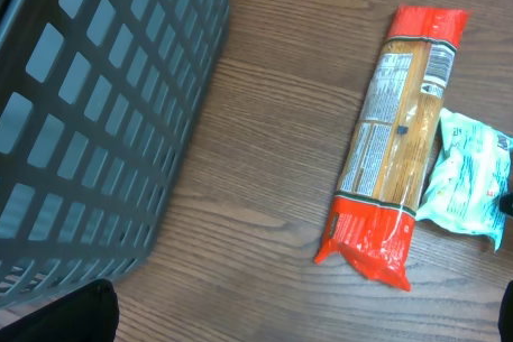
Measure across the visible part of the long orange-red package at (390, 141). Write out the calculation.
True size: about 28.3 cm
Edges: (362, 273), (420, 7)
Size in pixels = sqrt((420 - 362)^2 + (273 - 7)^2) = 272 px
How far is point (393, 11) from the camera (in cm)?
43.3
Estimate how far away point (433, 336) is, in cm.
33.1
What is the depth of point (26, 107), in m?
0.159
